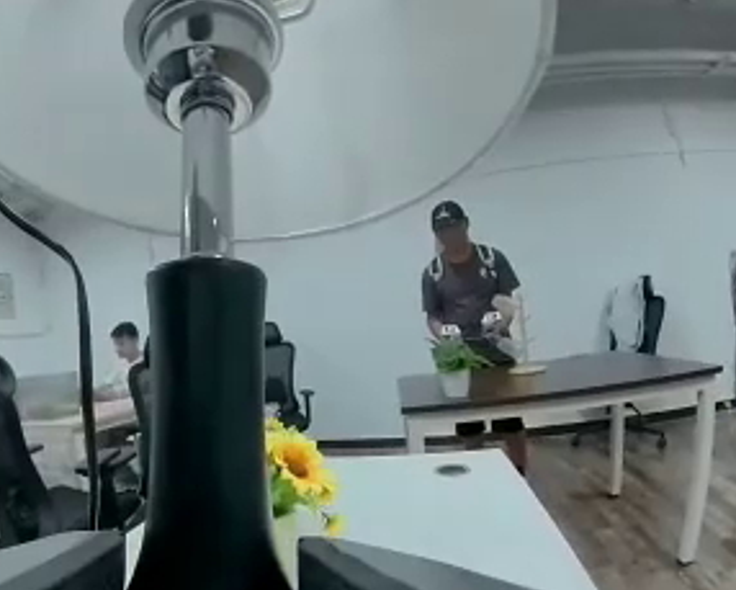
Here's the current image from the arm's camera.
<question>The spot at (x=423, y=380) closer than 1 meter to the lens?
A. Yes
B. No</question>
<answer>B. No</answer>
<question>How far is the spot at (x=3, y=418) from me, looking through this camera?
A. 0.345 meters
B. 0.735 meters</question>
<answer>B. 0.735 meters</answer>
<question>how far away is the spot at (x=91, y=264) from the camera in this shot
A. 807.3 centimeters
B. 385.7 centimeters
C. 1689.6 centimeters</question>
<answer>B. 385.7 centimeters</answer>
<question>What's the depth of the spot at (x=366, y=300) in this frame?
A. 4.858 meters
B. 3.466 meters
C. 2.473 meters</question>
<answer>B. 3.466 meters</answer>
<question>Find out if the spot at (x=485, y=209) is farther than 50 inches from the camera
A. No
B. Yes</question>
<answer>B. Yes</answer>
